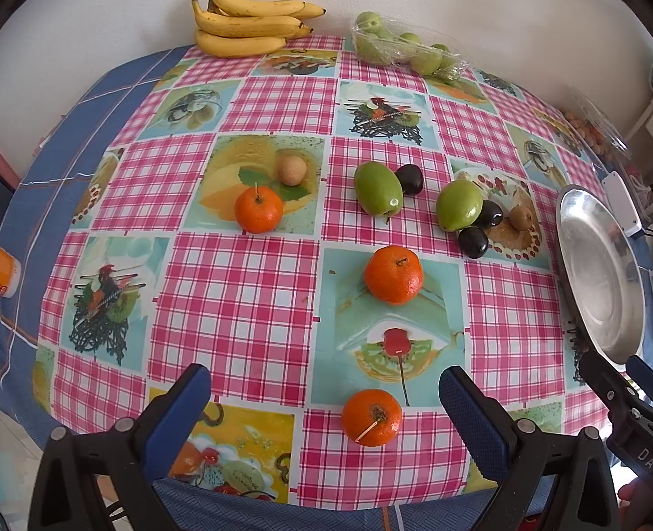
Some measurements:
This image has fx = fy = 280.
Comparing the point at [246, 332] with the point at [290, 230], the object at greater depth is the point at [290, 230].
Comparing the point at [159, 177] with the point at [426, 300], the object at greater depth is the point at [159, 177].
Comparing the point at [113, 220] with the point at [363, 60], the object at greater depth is the point at [363, 60].
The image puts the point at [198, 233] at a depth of 20.8 centimeters.
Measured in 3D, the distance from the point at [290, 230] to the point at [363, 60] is 31.3 centimeters.
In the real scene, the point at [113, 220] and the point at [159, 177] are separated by 6.4 centimeters, point to point.
